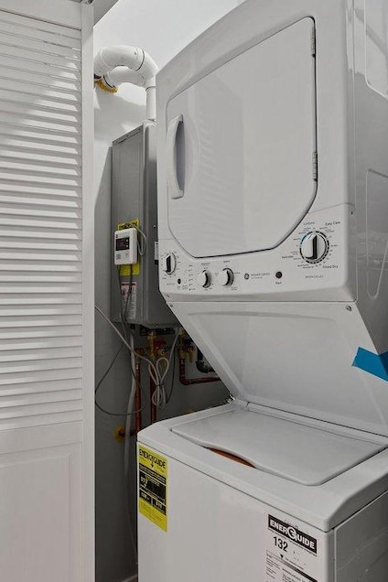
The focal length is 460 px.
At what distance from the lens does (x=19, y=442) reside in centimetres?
147

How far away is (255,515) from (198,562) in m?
0.30

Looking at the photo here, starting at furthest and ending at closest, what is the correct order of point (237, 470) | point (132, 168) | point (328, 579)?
point (132, 168)
point (237, 470)
point (328, 579)

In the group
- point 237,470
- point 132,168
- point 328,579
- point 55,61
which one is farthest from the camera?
point 132,168

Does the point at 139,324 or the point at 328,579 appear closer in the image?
the point at 328,579

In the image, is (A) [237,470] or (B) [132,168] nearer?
(A) [237,470]

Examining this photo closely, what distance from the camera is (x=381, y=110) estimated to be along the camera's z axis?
1179mm

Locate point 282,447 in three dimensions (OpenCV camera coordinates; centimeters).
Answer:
(26, 45, 136)

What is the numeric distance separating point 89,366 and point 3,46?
1048mm

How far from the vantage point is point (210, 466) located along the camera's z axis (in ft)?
4.23

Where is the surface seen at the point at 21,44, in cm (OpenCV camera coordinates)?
(-54, -78, 144)

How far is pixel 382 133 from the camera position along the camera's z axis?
1.18 m

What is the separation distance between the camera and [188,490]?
136cm

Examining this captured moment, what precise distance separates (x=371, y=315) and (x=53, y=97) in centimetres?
119

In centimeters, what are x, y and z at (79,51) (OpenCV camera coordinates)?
(-39, -81, 154)

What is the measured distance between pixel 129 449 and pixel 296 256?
153cm

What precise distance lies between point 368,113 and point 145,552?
147 centimetres

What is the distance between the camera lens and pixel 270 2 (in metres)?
1.24

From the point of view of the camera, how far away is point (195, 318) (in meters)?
1.67

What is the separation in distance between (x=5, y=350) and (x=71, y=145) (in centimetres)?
70

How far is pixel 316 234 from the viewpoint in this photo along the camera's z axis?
1136 millimetres

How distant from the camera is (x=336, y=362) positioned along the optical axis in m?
1.30

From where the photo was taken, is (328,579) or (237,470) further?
(237,470)
